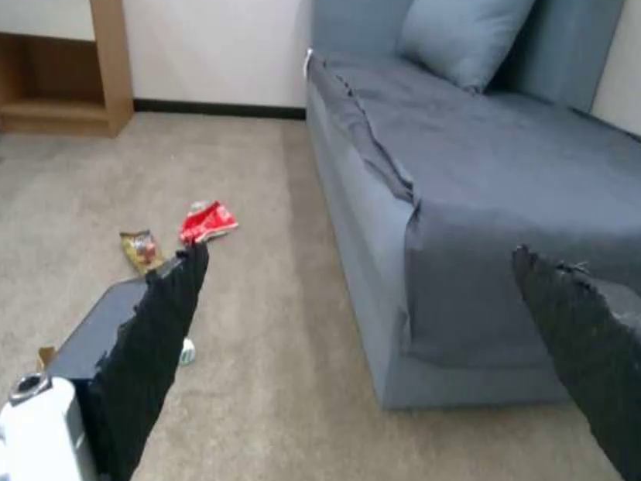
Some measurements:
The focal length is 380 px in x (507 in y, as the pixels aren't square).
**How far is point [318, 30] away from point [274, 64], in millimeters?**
about 284 mm

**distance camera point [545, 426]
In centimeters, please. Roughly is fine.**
about 68 cm

